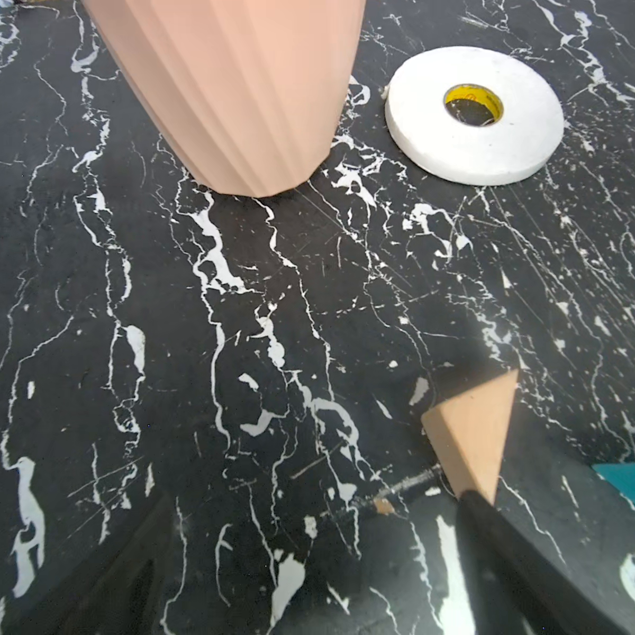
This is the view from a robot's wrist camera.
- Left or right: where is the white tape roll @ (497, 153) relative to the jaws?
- right
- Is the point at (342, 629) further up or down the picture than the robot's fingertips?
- down
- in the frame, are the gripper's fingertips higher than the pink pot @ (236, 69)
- no
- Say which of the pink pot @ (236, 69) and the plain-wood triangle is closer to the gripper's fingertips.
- the plain-wood triangle
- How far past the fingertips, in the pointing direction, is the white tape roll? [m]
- approximately 0.184 meters
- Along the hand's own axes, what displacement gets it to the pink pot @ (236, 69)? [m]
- left 0.031 meters, up 0.103 meters, forward 0.104 meters
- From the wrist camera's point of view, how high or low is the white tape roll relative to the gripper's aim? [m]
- up 0.068 meters
